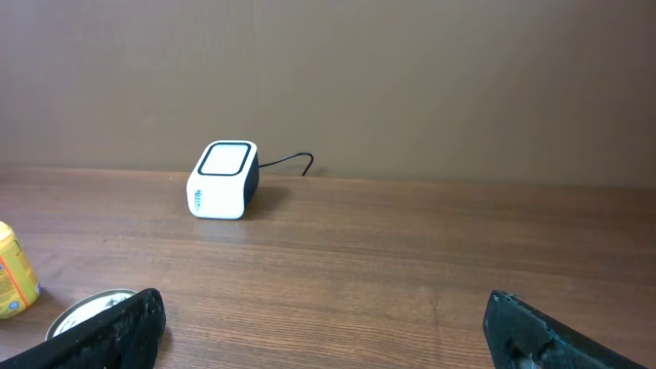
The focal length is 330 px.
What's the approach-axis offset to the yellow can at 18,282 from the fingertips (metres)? 0.191 metres
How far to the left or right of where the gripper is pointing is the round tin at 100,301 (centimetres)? left: 21.2 centimetres
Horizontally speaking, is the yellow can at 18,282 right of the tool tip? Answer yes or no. no
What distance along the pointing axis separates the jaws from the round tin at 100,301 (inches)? 6.4 inches
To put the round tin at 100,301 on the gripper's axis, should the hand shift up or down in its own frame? down
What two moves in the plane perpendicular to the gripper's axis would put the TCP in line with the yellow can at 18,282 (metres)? left: 0.315 metres, then down: 0.162 metres
